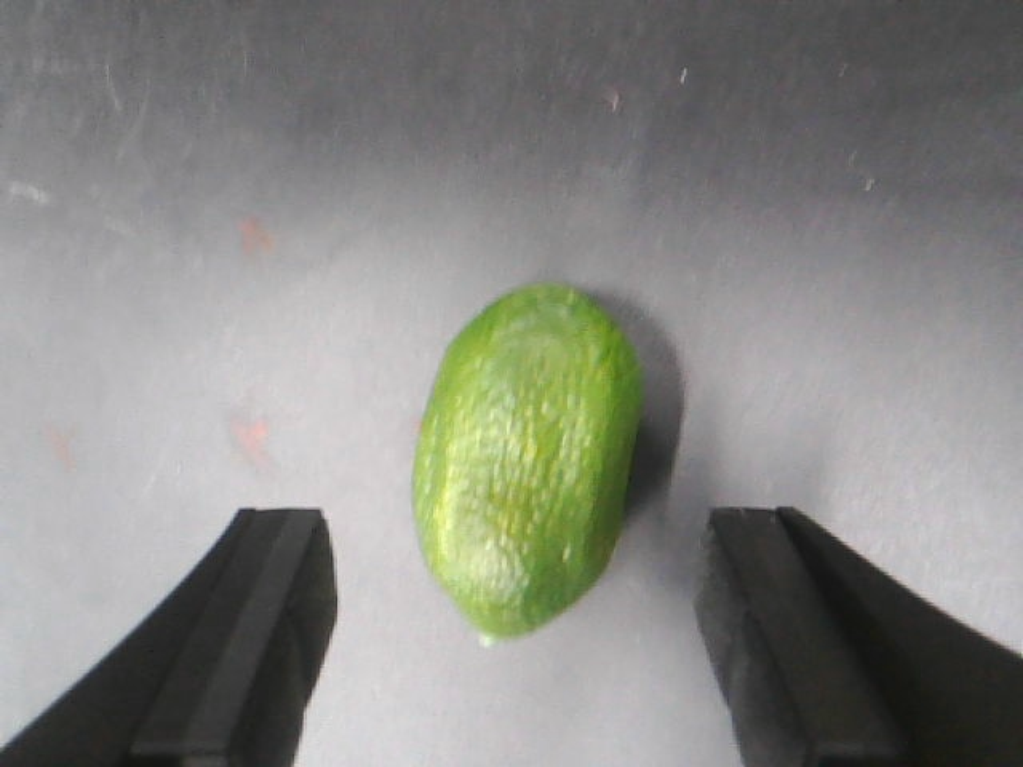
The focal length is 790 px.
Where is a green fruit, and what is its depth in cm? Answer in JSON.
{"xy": [531, 422], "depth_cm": 16.8}
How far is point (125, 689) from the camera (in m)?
0.072
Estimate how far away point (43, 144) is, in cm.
25.2
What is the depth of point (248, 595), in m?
0.090
